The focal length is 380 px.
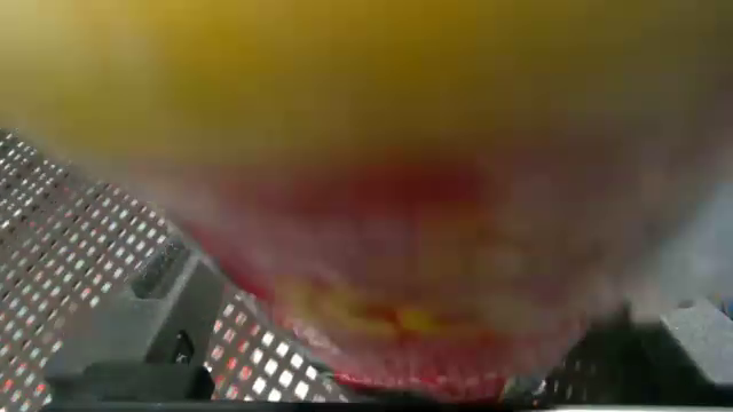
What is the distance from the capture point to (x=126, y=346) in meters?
0.071

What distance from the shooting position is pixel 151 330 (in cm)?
7.3

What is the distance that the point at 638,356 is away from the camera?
8.0 cm
